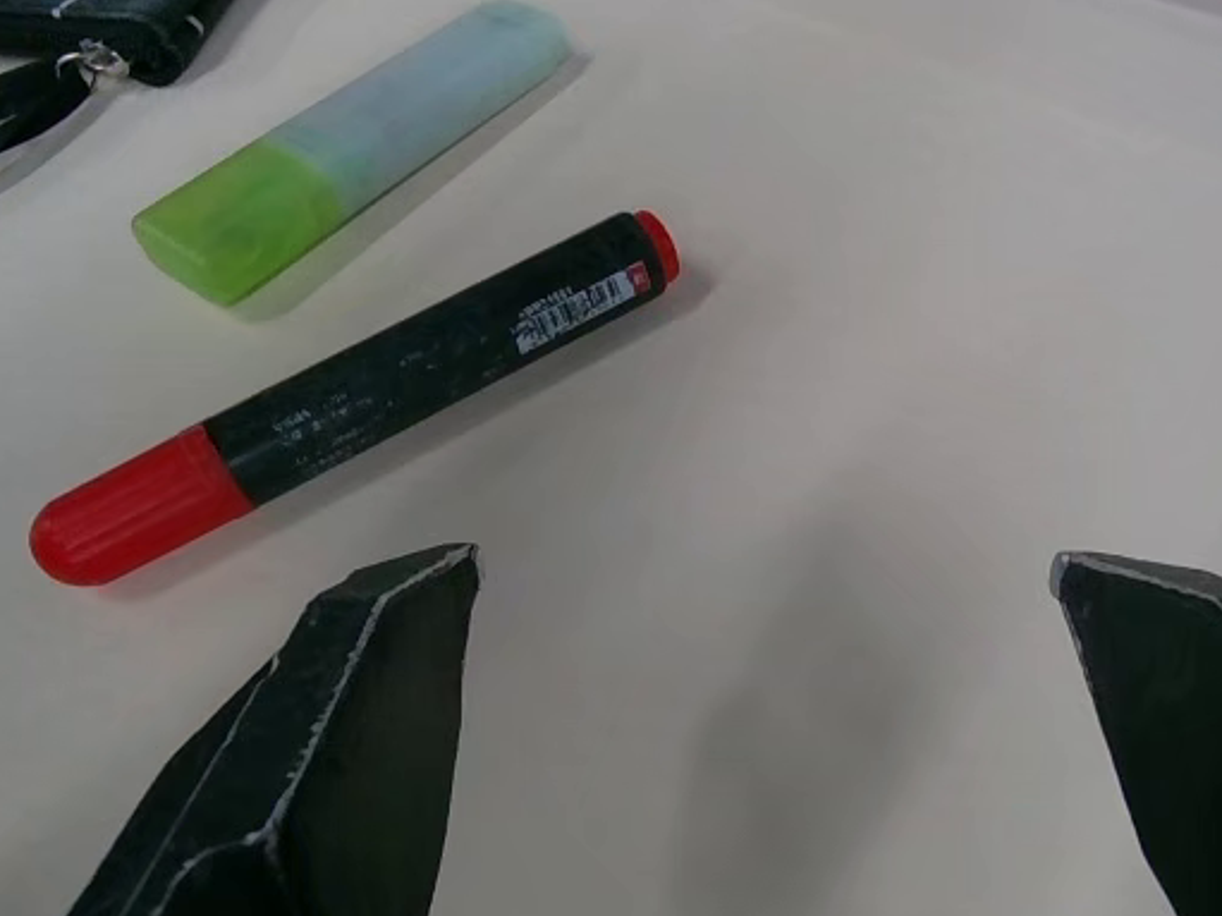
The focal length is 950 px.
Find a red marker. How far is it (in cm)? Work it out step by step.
Location: (350, 400)
Edges: (39, 563), (669, 234)
Span in pixels = sqrt((669 - 39)^2 + (563 - 234)^2) = 711 px
Actual span: about 13.5 cm
Distance from the camera = focal length * actual span / span in pixels = 950 * 13.5 / 711 = 18.0 cm
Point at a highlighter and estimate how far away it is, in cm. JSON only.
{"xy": [350, 149], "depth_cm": 22.3}
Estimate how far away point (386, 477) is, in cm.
18.5
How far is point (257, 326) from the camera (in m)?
0.206
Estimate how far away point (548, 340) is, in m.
0.195
